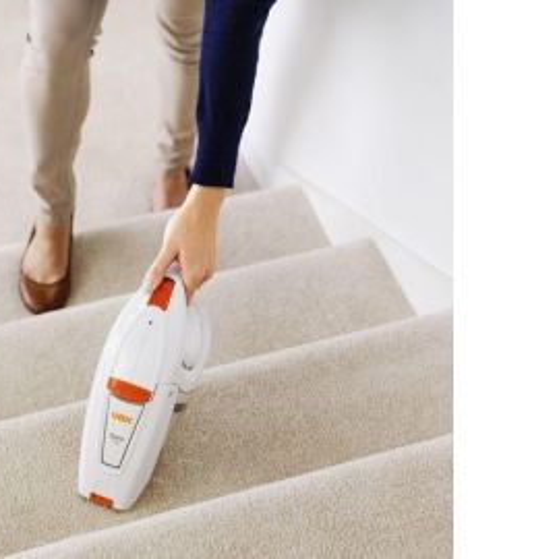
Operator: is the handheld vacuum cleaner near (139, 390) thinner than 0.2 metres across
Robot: Yes.
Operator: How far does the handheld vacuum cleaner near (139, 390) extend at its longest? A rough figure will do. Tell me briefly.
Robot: Estimated 0.4 metres.
